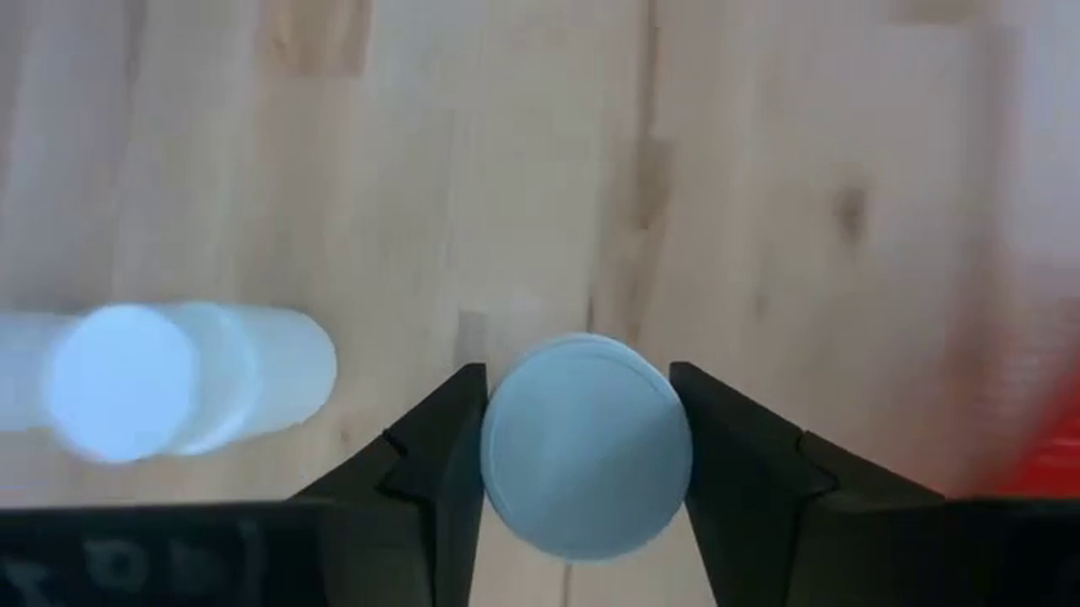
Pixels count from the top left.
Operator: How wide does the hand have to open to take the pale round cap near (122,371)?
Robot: About 3.5 cm.
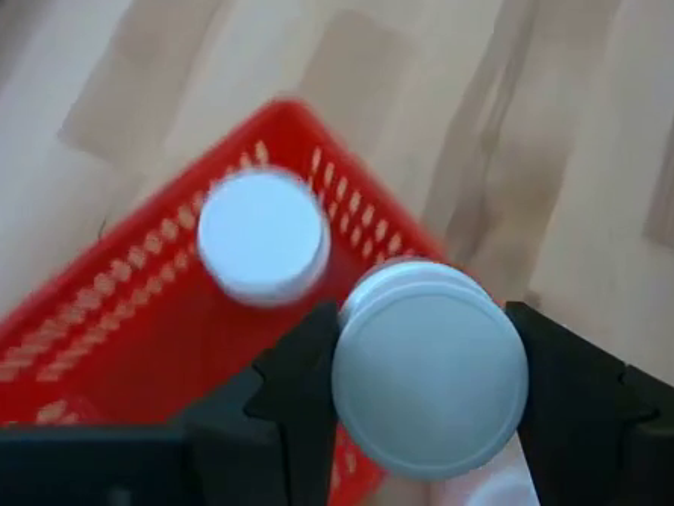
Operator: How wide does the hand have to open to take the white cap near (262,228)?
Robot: About 3.6 cm.
